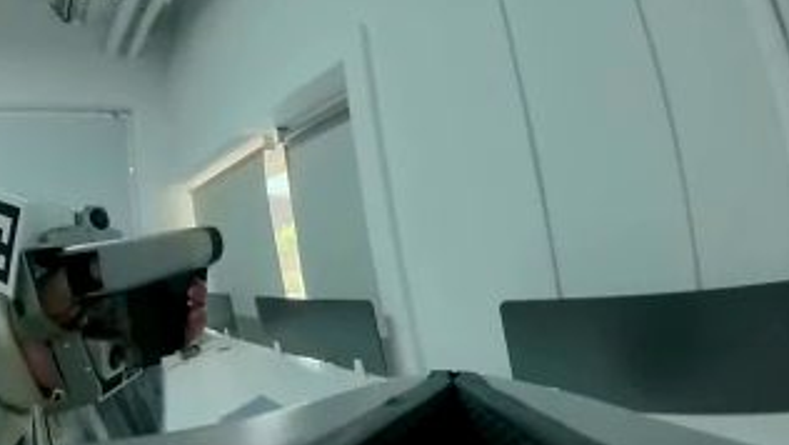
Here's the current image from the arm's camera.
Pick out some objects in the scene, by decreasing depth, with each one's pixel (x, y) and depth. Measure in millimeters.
white window blind: [248, 268], 1931 mm
black desk divider panel: [220, 308], 1761 mm
white window blind: [328, 206], 1536 mm
black desk divider panel: [340, 333], 1116 mm

